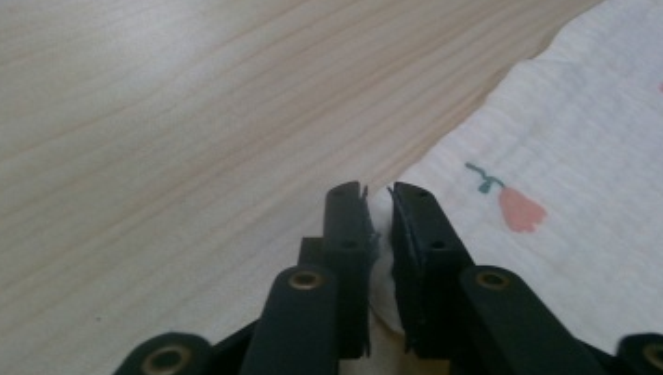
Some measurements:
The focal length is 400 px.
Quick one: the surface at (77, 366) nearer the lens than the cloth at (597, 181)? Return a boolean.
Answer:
True
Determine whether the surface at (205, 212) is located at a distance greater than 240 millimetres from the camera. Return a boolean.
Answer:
False
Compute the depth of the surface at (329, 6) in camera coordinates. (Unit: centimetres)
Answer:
16.9 centimetres.
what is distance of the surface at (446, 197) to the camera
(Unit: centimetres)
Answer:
11.9 centimetres.
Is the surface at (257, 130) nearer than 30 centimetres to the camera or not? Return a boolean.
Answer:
True
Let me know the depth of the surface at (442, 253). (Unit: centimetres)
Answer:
7.2 centimetres.
